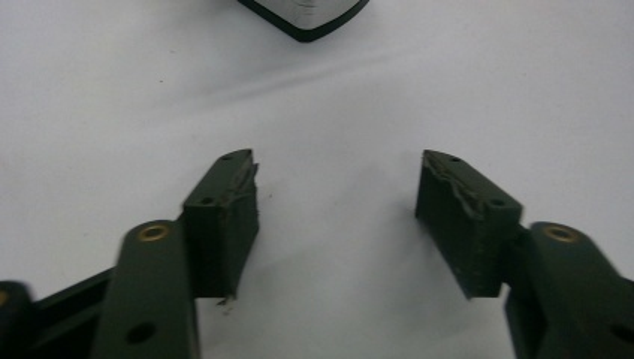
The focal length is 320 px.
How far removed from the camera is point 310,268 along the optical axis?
10.2 cm

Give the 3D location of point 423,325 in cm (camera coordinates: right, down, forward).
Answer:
(3.2, 4.3, 9.5)

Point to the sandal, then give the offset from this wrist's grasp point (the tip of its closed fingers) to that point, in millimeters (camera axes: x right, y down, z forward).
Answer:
(304, 15), offset (-15, -76, 25)

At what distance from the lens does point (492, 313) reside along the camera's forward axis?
93 millimetres

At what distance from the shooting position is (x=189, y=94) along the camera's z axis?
0.130 m

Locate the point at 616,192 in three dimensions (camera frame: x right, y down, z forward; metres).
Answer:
(0.106, 0.005, 0.113)

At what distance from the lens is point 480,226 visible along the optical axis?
6.9cm

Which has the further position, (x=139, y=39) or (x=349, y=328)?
(x=139, y=39)

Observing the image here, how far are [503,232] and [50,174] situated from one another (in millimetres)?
142

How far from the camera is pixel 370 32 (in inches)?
5.84

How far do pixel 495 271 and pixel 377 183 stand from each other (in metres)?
0.051

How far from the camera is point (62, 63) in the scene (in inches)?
5.40

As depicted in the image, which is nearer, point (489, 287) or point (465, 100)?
point (489, 287)

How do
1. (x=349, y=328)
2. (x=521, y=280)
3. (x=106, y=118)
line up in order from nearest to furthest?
(x=521, y=280), (x=349, y=328), (x=106, y=118)

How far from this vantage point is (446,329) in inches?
3.73

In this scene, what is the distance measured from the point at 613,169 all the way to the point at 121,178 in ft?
0.580

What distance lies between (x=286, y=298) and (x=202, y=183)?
0.146ft

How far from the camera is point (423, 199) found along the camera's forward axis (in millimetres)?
93
